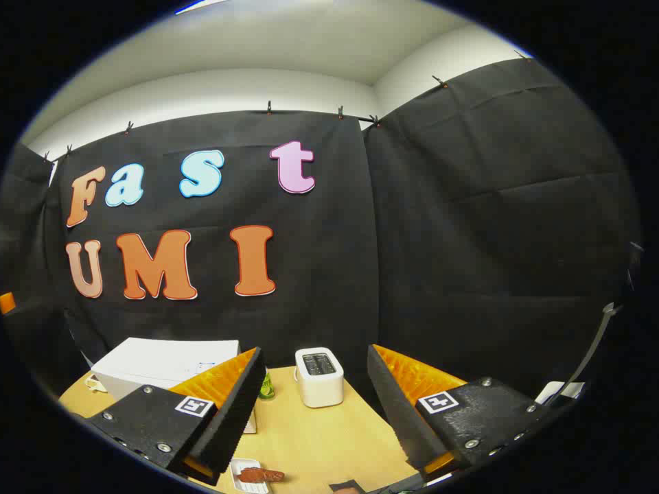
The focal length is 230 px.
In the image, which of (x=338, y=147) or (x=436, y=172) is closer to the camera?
(x=436, y=172)

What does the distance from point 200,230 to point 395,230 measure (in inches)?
33.13

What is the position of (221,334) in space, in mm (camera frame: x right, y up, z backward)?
(-442, -412, -761)

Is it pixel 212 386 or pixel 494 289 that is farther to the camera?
pixel 494 289

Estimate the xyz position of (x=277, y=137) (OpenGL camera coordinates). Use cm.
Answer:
(-22.5, 57.1, -86.9)

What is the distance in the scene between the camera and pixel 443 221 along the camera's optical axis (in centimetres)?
75.6

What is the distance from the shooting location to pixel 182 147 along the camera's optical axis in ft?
2.309

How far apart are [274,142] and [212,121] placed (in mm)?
332

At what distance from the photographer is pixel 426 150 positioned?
0.781 meters

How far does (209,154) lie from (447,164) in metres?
0.963

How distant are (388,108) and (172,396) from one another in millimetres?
2011

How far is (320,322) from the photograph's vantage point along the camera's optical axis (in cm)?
90.8

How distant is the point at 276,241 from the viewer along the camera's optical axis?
86.3cm

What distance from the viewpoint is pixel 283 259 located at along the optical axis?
34.31 inches

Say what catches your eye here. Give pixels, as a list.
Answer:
- small white tray [252,488]

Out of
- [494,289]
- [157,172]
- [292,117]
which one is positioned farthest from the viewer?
[292,117]

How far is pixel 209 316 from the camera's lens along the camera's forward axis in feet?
2.467

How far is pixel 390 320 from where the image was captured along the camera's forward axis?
98.8cm
